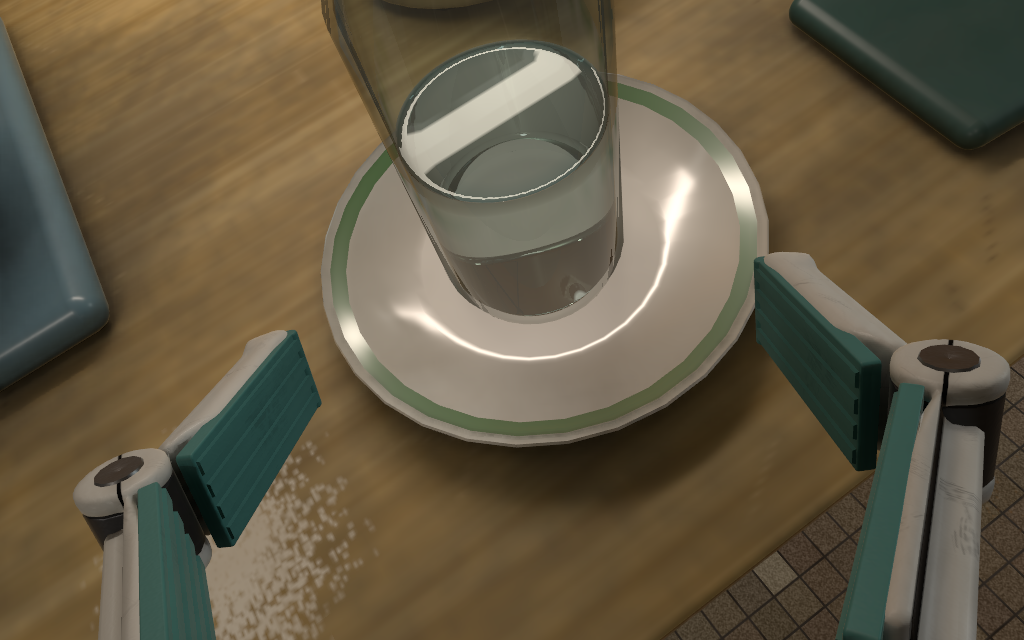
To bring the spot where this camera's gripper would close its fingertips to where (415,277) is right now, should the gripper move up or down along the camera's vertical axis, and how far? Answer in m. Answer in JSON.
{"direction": "up", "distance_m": 0.027}

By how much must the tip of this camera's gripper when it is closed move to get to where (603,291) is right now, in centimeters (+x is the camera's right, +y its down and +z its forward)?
(3.6, -1.9, 11.1)

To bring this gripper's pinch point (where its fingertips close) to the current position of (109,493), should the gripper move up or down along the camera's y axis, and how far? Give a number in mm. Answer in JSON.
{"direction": "down", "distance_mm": 25}

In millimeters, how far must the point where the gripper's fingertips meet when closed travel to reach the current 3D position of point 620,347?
103

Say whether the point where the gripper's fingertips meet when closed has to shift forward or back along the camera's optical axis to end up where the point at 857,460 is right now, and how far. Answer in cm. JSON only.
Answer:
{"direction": "back", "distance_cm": 4.9}

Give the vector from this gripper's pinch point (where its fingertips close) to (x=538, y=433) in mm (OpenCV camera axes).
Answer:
(7, 35, 72)

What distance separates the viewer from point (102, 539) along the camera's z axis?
12.3 centimetres

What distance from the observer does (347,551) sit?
0.255m

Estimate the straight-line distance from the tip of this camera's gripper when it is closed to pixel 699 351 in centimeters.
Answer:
10.4

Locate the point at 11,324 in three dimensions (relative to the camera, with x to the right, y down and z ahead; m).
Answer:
(-0.235, 0.002, 0.308)

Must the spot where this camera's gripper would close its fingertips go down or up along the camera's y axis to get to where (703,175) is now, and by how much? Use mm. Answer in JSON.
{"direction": "up", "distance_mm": 71}

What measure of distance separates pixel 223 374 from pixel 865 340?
0.270 m

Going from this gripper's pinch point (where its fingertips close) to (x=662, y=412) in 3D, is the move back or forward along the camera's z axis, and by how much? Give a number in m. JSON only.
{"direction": "forward", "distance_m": 0.087}

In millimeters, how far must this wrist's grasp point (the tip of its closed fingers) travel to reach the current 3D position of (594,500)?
101

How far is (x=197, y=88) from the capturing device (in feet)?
1.328

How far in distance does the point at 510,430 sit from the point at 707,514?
7.8 cm

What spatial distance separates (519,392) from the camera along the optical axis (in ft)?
0.857

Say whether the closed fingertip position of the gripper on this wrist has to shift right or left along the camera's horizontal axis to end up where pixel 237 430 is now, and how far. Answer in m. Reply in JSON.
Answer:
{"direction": "left", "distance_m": 0.064}

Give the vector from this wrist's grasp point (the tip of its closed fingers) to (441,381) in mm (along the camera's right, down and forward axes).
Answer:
(-32, 18, 96)

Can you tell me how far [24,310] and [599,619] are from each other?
295 millimetres
